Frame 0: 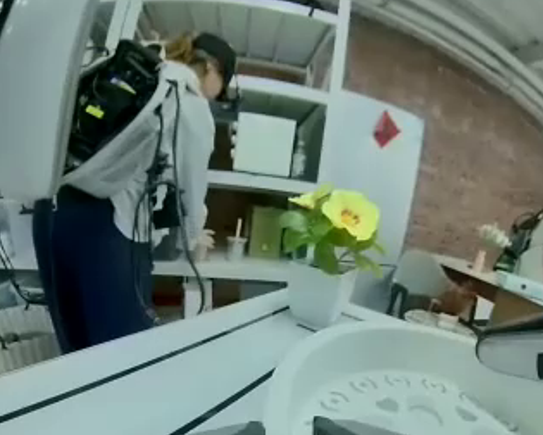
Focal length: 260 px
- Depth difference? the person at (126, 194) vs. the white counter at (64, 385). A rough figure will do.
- 17 in
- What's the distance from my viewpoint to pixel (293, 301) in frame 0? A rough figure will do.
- 11 in
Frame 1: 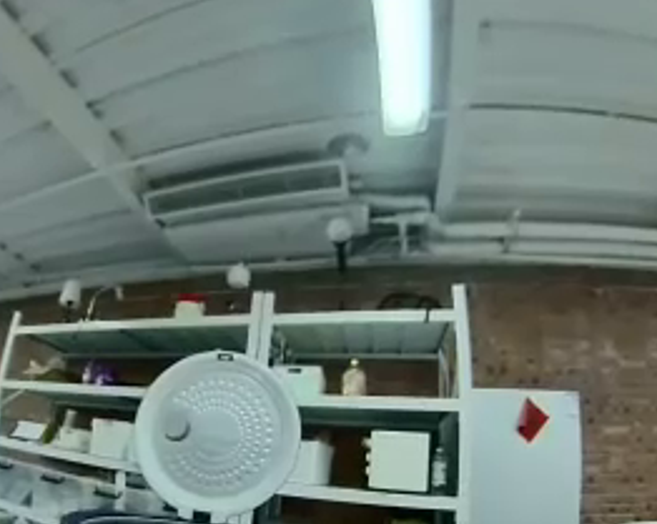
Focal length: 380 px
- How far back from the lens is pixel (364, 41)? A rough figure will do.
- 70 in
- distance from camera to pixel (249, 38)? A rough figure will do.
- 68 in
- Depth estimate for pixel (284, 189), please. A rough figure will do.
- 88 in
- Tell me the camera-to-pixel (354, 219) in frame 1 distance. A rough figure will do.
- 93 in
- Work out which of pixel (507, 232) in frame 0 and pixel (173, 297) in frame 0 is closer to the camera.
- pixel (173, 297) in frame 0
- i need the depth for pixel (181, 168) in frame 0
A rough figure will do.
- 28 in
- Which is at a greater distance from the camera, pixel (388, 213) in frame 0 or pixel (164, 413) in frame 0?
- pixel (388, 213) in frame 0
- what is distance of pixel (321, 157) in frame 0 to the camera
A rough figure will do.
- 47 in
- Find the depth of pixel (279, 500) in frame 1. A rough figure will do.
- 75 in
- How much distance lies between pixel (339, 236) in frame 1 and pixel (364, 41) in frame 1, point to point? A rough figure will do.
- 39 in
